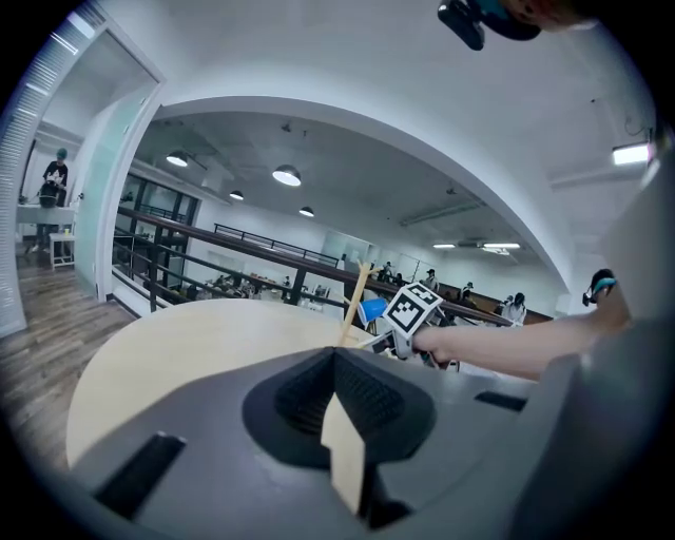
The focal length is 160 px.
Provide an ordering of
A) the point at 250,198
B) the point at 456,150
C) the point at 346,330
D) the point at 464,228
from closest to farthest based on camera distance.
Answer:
1. the point at 346,330
2. the point at 456,150
3. the point at 464,228
4. the point at 250,198

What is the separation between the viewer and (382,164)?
3.080 meters

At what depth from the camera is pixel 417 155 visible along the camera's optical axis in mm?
1130

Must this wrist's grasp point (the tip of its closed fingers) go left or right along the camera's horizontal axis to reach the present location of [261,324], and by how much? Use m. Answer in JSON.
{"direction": "left", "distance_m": 0.300}

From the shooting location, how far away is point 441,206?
392.4 cm

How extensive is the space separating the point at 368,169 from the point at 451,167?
2815 mm

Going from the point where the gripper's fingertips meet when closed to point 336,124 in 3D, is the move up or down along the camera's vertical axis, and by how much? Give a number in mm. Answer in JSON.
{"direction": "up", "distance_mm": 1270}

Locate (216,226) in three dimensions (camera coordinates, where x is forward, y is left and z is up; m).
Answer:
(5.601, 5.009, 1.819)

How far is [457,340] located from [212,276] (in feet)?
29.232

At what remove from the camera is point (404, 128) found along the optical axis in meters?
0.933

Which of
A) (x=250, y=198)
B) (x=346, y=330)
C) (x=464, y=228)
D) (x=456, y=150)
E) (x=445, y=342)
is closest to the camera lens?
(x=445, y=342)

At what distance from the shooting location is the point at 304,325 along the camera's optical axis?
0.677m

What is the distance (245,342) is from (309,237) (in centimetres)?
621.4

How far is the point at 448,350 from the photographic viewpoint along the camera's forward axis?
224 millimetres

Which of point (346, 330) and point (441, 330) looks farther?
point (346, 330)

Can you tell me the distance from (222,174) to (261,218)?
8.074 ft

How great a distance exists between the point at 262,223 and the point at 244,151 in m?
2.939

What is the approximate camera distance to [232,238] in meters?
0.999

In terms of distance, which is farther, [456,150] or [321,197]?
[321,197]

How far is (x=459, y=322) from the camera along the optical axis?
7.566 ft

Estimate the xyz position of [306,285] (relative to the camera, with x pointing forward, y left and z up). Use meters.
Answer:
(7.345, 1.432, -0.730)

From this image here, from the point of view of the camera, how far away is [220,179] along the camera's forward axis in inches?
144.39

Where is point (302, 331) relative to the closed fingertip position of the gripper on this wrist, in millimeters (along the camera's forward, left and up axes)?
(505, 149, -199)

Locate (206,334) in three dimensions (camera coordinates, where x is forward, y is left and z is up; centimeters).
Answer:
(38.0, 39.3, -19.6)

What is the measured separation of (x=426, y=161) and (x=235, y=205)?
6982mm

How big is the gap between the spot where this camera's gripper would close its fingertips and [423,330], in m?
0.220

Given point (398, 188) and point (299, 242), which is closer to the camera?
point (398, 188)
